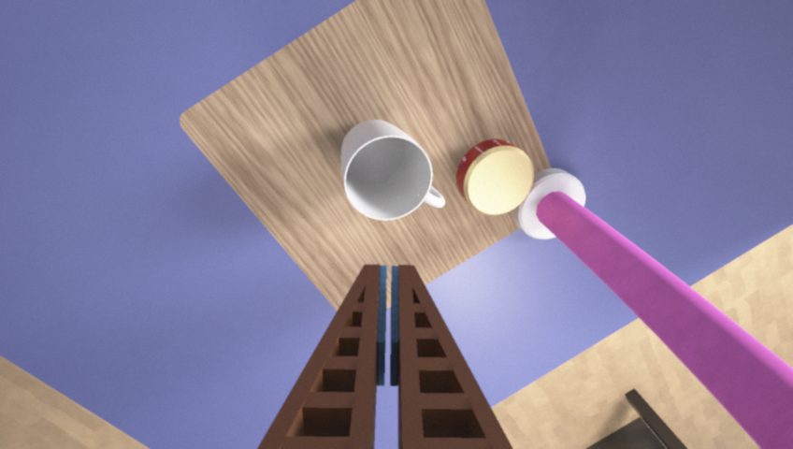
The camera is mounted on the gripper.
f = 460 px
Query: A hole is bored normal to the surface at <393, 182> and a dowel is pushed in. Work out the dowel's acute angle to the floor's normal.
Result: approx. 83 deg
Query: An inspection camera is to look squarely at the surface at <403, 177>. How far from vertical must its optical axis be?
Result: approx. 84 deg
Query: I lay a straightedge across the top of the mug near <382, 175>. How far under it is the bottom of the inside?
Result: approx. 8.3 centimetres
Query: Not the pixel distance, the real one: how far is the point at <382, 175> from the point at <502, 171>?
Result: approx. 13.4 centimetres
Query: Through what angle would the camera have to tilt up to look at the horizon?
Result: approx. 61 deg
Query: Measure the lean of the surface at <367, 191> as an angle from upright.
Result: approx. 6 deg
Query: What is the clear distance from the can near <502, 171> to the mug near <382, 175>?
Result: approx. 3.2 centimetres
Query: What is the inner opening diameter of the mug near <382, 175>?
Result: approx. 8.2 centimetres
